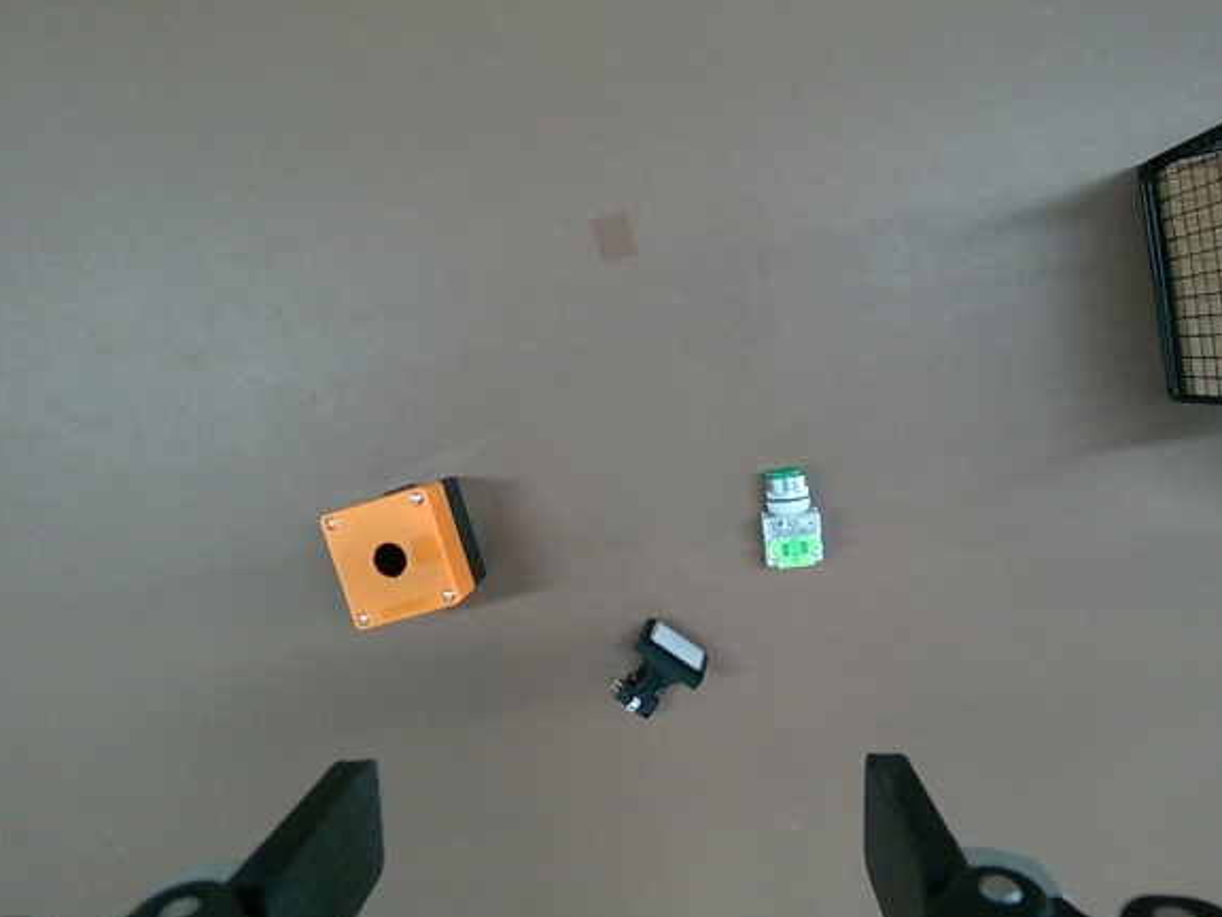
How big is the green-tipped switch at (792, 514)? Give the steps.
Physical size ≈ 6.5 cm
Endpoints: (792, 468), (792, 567)
Size in pixels = 567 - 468 = 99 px
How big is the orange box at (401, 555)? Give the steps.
Physical size ≈ 8.6 cm
Endpoints: (338, 575), (472, 533)
Size in pixels = sqrt((472 - 338)^2 + (575 - 533)^2) = 140 px
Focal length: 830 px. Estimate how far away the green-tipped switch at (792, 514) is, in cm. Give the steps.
Distance from the camera = focal length * physical size / size in pixels = 830 * 6.5 / 99 = 54.5 cm
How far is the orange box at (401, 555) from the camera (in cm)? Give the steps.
Distance from the camera = focal length * physical size / size in pixels = 830 * 8.6 / 140 = 51.0 cm
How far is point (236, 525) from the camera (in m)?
0.576
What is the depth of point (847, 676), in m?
0.575
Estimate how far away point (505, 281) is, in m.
0.549
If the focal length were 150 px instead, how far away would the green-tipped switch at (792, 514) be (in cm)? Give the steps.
Distance from the camera = focal length * physical size / size in pixels = 150 * 6.5 / 99 = 9.8 cm
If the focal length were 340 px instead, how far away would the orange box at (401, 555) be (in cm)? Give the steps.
Distance from the camera = focal length * physical size / size in pixels = 340 * 8.6 / 140 = 20.9 cm
